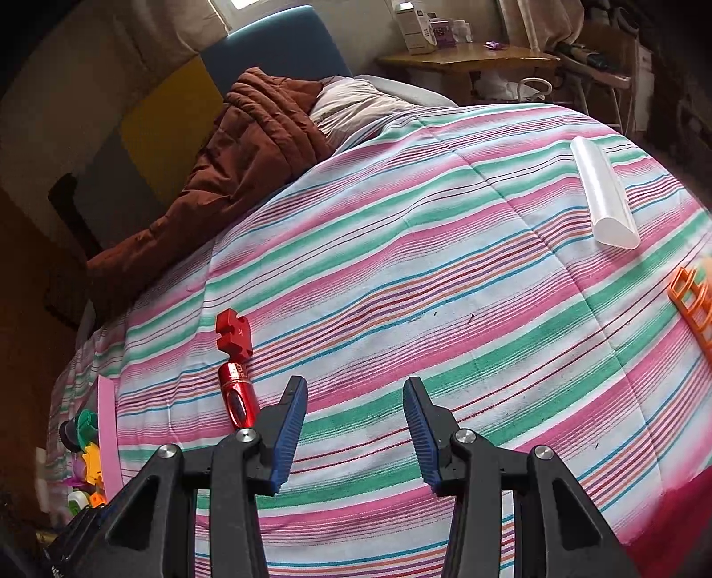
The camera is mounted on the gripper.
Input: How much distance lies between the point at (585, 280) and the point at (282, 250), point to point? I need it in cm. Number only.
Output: 28.2
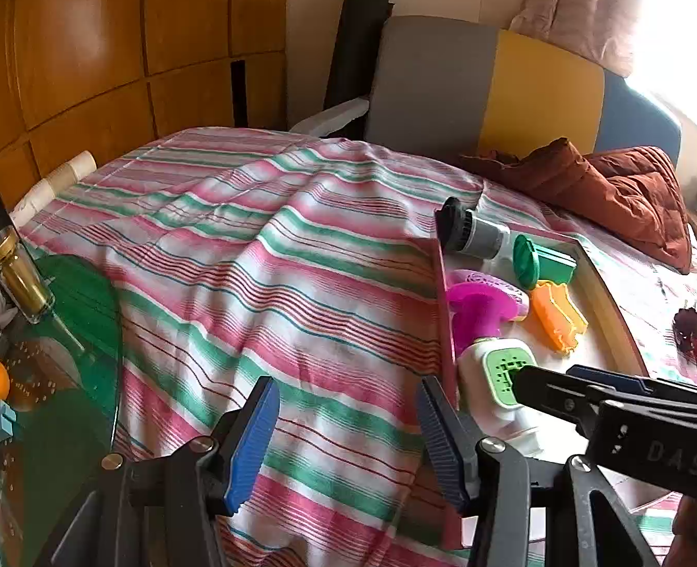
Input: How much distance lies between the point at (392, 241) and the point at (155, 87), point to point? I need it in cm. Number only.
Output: 86.3
